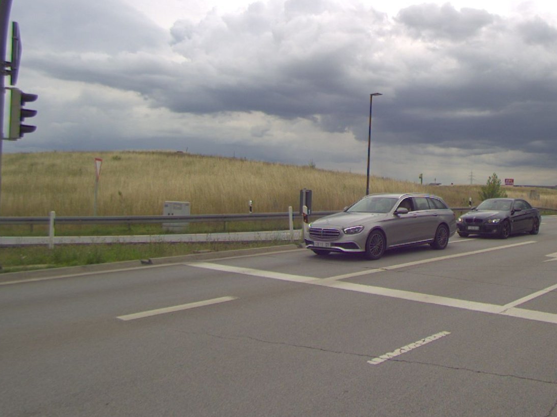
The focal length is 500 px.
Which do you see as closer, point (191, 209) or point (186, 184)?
point (191, 209)

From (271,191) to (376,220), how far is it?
2035cm

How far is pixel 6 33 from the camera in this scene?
403 inches

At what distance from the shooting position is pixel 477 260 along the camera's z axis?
996 cm

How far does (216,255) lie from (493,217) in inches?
377

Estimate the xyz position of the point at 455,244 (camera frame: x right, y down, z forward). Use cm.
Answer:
(471, 96, 1281)

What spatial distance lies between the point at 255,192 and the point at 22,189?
15.5 meters

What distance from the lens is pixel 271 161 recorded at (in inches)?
1961

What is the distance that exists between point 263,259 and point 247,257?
36 centimetres

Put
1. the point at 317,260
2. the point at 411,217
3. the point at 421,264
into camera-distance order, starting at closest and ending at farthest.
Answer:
the point at 421,264
the point at 317,260
the point at 411,217

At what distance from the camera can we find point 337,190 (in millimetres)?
31691

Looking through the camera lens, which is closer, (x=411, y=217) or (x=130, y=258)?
(x=130, y=258)

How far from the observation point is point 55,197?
30.4m

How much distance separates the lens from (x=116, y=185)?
29486 mm

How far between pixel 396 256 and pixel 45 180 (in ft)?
108

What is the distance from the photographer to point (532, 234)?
50.9ft

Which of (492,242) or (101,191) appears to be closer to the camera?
(492,242)

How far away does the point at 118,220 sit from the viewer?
85.8ft

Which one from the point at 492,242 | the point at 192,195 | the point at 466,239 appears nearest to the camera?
the point at 492,242

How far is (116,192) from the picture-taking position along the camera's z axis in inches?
1186

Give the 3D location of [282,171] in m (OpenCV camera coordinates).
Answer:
(0.41, -2.86, 40.40)

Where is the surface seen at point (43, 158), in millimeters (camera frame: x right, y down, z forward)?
(-21228, -4548, 50117)

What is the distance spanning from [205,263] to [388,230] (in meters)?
4.21
